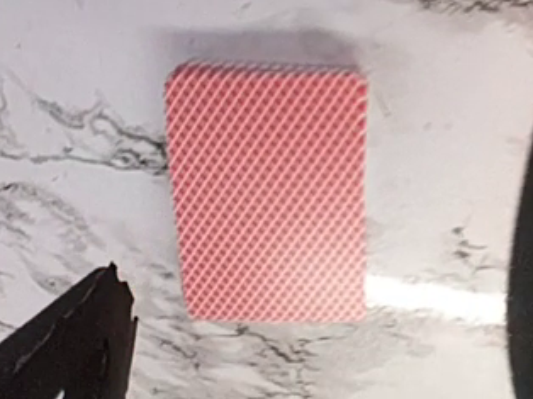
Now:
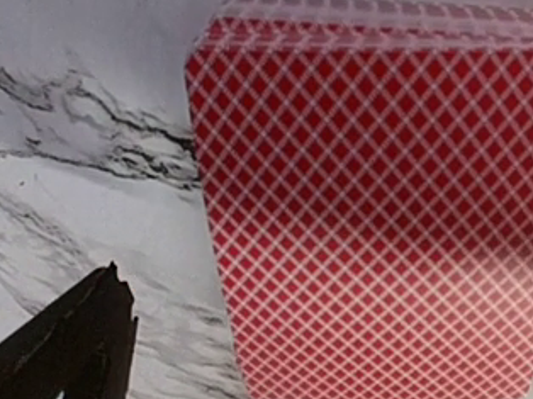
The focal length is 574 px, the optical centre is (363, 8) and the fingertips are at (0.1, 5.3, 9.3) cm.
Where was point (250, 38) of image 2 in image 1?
[202, 75]
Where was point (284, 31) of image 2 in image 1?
[217, 72]
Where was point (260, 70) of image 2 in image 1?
[205, 94]
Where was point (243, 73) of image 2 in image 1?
[197, 96]
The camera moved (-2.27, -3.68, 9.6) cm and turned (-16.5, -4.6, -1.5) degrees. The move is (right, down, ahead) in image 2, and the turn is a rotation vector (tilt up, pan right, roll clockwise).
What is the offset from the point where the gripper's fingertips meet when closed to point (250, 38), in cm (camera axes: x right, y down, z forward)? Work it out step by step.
Same point in image 1: (202, 75)
Lens distortion: small
Corrected for the turn = (202, 75) rotated by (16.5, 4.6, 1.5) degrees = (250, -95)
Disparity in y = -95 − 38 = -133 px
Pixels from centre = -95 − 8 = -103 px
Depth = (focal length × move down − pixels from centre × move ahead) / disparity = (574 × (-3.68) − (-103) × 9.6) / (-133) = (-2112.32 − (-988.8)) / (-133) = -1123.52 / (-133) = 8.4 cm
Right of the camera = (x − centre x) × depth / focal length = (250 − 363) × 8.4 / 574 = -1.7 cm
Down from the camera = (y − centre y) × depth / focal length = (38 − 8) × 8.4 / 574 = 0.4 cm
Offset = (right, down, depth) − fingertips = (-1.7, 0.4, 8.4) − (0.1, 5.3, 9.3) = (-1.8, -4.9, -0.9) cm
Is that point where the fingertips would close? no
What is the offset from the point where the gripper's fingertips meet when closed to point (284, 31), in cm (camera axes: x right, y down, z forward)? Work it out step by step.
Same point in image 1: (217, 72)
Lens distortion: small
Corrected for the turn = (217, 72) rotated by (16.5, 4.6, 1.5) degrees = (265, -98)
Disparity in y = -98 − 31 = -129 px
Pixels from centre = -98 − 8 = -106 px
Depth = (focal length × move down − pixels from centre × move ahead) / disparity = (574 × (-3.68) − (-106) × 9.6) / (-129) = (-2112.32 − (-1017.6)) / (-129) = -1094.72 / (-129) = 8.5 cm
Right of the camera = (x − centre x) × depth / focal length = (284 − 363) × 8.5 / 574 = -1.2 cm
Down from the camera = (y − centre y) × depth / focal length = (31 − 8) × 8.5 / 574 = 0.3 cm
Offset = (right, down, depth) − fingertips = (-1.2, 0.3, 8.5) − (0.1, 5.3, 9.3) = (-1.3, -5.0, -0.8) cm
Is that point where the fingertips would close? no
